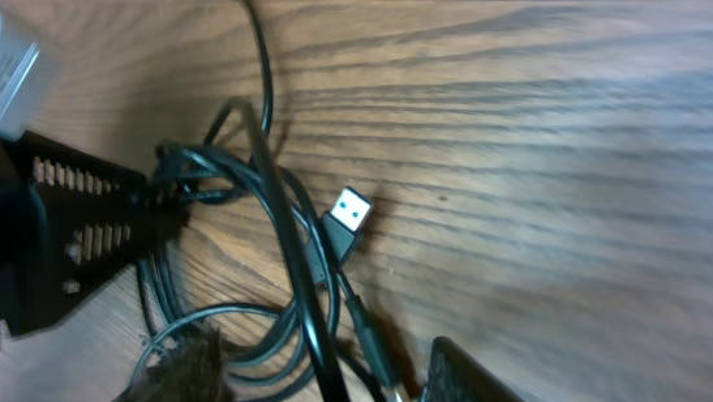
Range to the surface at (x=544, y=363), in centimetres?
14.7 centimetres
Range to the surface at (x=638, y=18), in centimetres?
13.6 centimetres
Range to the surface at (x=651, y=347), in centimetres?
13.3 centimetres
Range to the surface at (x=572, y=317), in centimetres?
14.3 centimetres
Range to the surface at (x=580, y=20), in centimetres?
14.3 centimetres
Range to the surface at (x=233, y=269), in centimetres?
21.8 centimetres
